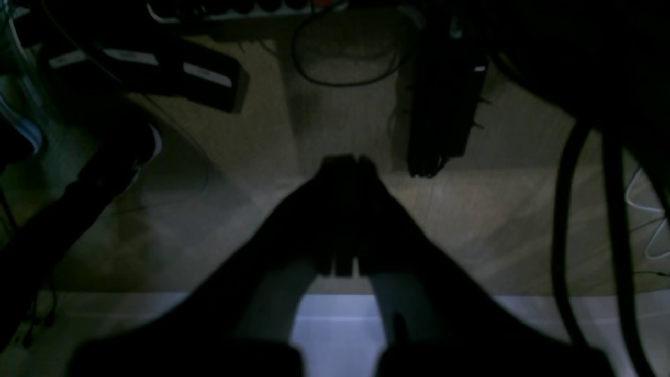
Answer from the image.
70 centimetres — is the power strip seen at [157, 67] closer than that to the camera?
yes
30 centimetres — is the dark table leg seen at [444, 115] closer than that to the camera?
no
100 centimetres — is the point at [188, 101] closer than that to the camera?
yes
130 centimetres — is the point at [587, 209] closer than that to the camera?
yes
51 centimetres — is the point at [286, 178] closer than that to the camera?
no
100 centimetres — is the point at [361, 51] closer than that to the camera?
yes
